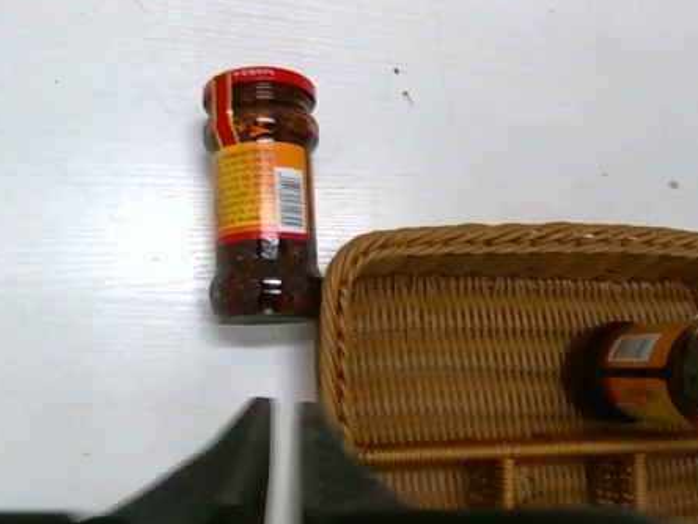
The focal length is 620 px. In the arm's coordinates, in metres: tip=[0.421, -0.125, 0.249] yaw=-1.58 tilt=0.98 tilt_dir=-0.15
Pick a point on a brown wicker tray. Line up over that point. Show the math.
Brown wicker tray: at (450, 323)
Spot straight below the gripper: (224, 404)
Error right in the picture ≈ 0.146 m
Error up in the picture ≈ 0.051 m
Picture right, in the arm's axes = (cos(yaw), sin(yaw)) = (cos(-1.58), sin(-1.58)) = (-0.009, -1.000)
Picture up, in the arm's axes = (-sin(yaw), cos(yaw)) = (1.000, -0.009)
Move = error right × picture right + error up × picture up = 0.146 × (-0.009, -1.000) + 0.051 × (1.000, -0.009) = (0.050, -0.146) m
Target = tip + move = (0.421, -0.125) + (0.050, -0.146) = (0.471, -0.271) m
Distance to move = √(0.050² + (-0.146)²) = 0.154 m
Lined up before the move (within 0.02 m)? 0.154 ≥ 0.02, so no
